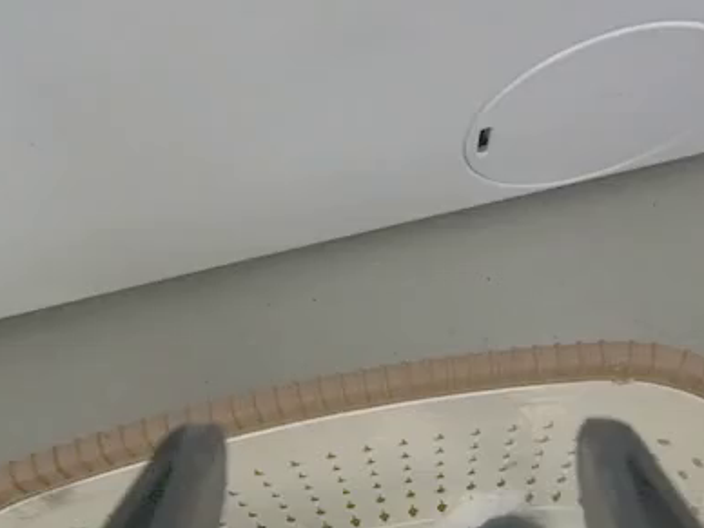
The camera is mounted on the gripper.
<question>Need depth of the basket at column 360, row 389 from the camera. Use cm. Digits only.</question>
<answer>26.4</answer>
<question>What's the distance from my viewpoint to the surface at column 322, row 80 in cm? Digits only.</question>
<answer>31.0</answer>
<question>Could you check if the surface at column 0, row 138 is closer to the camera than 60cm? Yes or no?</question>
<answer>Yes</answer>
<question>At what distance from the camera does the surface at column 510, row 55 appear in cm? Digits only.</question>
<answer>31.6</answer>
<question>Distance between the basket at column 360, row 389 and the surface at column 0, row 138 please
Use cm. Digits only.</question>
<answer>14.5</answer>
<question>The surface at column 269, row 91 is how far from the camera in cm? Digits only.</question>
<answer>31.0</answer>
